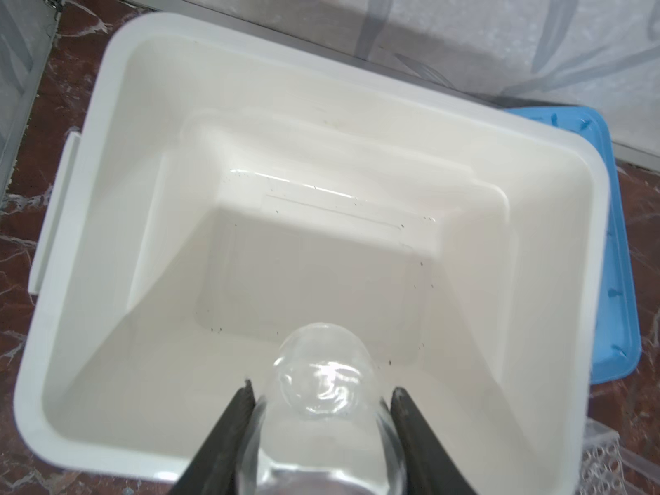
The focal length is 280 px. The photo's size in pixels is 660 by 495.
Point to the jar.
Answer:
(321,411)

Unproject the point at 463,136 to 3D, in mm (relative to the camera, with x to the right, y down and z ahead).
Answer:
(93, -73, 197)

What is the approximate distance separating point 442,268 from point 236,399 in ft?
1.008

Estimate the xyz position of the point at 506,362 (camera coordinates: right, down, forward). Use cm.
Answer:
(14.2, 8.7, 22.8)

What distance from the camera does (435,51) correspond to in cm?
34.6

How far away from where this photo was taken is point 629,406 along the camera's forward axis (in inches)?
15.25

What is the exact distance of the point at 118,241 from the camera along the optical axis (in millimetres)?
174

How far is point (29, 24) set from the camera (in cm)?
33.3

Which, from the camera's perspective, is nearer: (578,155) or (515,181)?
(578,155)

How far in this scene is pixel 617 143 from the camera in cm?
42.4

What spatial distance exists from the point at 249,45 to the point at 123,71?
0.072m

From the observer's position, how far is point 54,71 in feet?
0.999

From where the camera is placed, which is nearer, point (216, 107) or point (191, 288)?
point (216, 107)

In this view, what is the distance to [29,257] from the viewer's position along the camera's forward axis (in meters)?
0.291

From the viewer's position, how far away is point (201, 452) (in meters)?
0.067

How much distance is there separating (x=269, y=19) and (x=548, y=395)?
1.501ft

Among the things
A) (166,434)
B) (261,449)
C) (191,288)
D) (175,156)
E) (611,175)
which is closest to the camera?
(261,449)

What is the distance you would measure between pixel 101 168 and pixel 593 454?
1.816 ft
